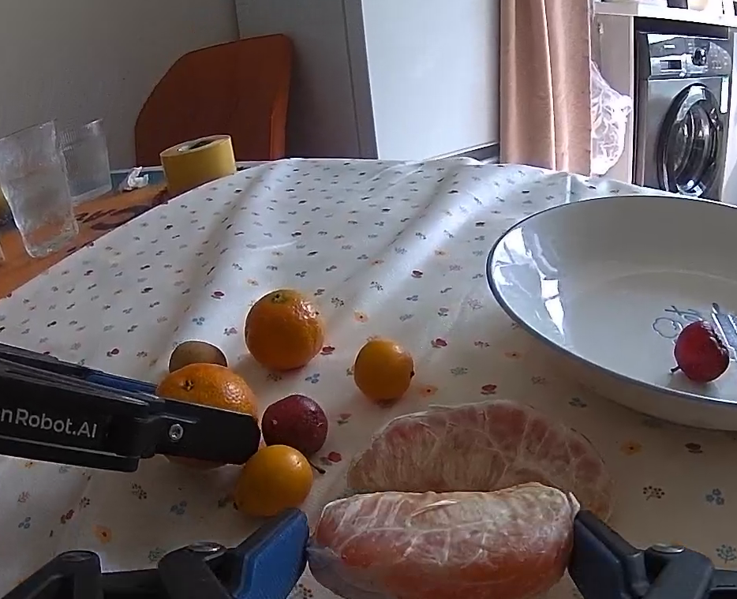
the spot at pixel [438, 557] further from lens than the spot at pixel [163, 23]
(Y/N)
N.
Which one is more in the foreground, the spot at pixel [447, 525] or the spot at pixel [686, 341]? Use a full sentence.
Looking at the spot at pixel [447, 525] and the spot at pixel [686, 341], the camera sits closer to the spot at pixel [447, 525].
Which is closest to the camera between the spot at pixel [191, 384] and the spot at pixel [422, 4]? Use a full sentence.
Of the spot at pixel [422, 4] and the spot at pixel [191, 384], the one nearer the lens is the spot at pixel [191, 384].
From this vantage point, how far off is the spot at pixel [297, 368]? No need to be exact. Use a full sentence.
The spot at pixel [297, 368] appears at a camera distance of 11 inches.
